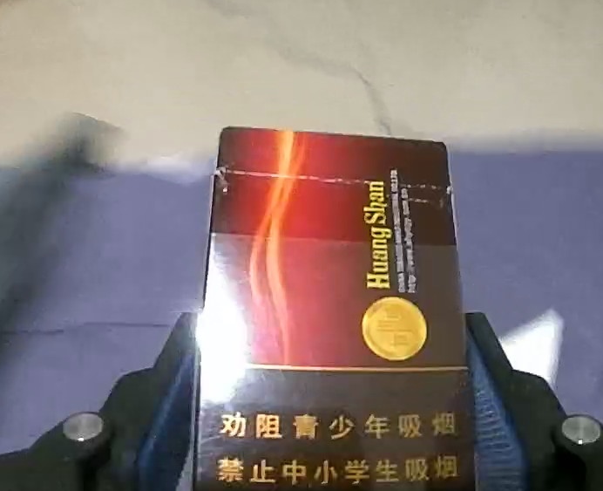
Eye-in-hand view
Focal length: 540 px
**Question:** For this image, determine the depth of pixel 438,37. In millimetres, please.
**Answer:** 1192 mm.

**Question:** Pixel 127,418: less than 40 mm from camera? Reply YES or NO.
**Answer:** NO.

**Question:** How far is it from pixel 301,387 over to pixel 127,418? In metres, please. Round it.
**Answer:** 0.03 m.

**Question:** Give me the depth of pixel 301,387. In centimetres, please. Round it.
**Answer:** 9 cm.

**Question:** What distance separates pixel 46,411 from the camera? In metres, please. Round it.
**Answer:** 0.19 m.

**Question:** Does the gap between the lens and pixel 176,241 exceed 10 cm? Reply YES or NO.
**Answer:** YES.

